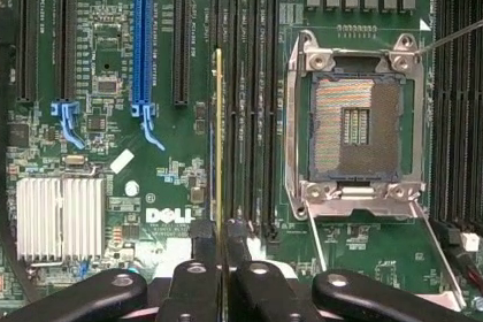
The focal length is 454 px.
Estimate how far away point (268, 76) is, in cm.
24.5
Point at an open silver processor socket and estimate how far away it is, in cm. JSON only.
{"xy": [360, 122], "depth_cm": 24.8}
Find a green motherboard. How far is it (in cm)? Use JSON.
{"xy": [117, 41], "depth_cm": 24.4}
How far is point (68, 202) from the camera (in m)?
0.237
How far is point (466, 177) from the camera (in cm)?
25.2
